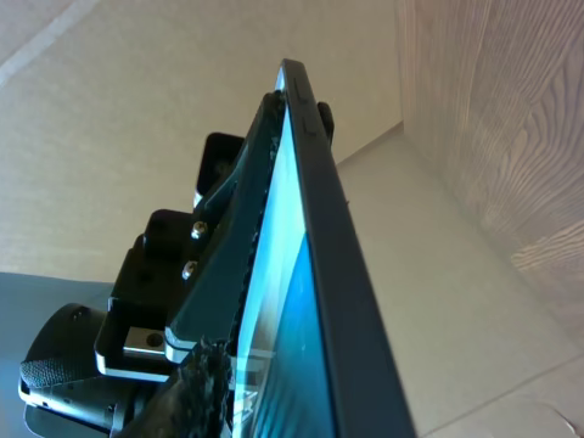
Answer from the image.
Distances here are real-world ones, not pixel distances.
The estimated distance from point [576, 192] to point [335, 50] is 14.4 inches.
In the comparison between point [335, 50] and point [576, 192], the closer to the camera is point [576, 192].
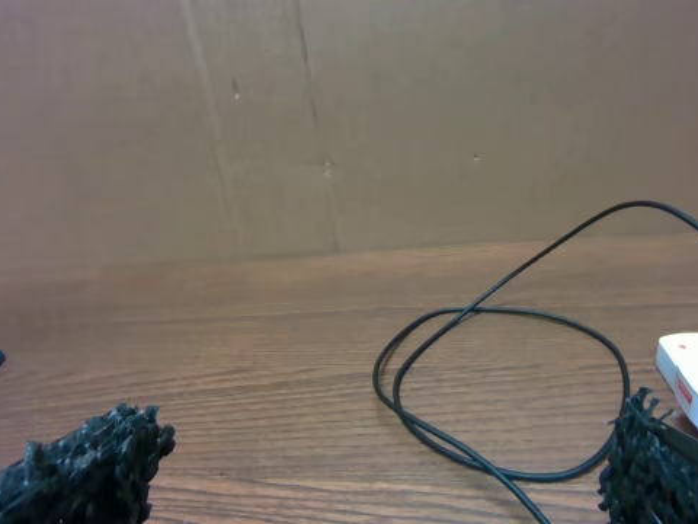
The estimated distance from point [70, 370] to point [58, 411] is 2.6 inches.
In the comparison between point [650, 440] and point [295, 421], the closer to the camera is point [650, 440].
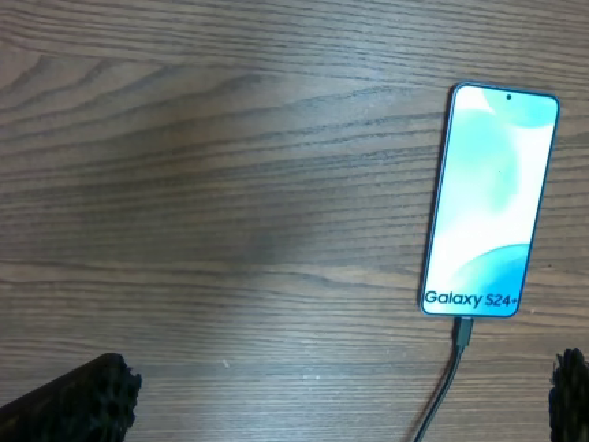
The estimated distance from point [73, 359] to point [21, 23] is 8.0 inches.
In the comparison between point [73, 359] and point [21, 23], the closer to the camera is point [21, 23].
